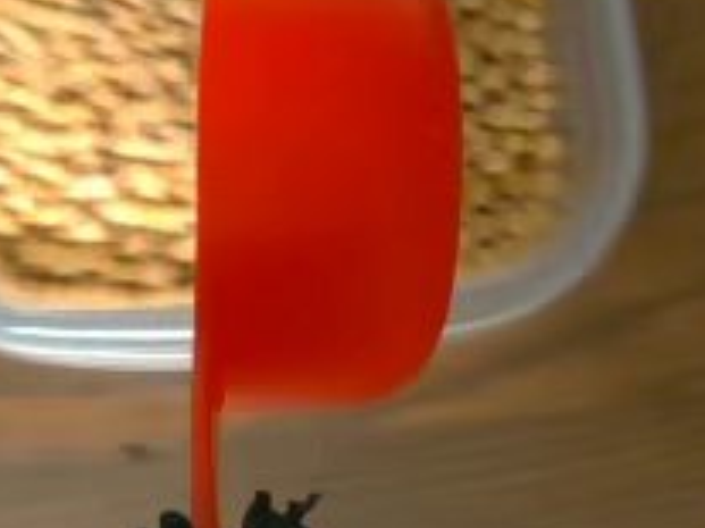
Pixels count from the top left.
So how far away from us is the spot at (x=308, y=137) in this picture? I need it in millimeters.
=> 101 millimeters
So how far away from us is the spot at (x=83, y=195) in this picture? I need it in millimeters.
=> 240 millimeters
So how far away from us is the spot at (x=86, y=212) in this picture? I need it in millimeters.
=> 240 millimeters
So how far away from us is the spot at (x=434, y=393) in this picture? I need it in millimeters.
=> 290 millimeters
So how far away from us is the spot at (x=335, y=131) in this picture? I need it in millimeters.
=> 101 millimeters
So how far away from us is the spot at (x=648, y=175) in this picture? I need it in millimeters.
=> 305 millimeters
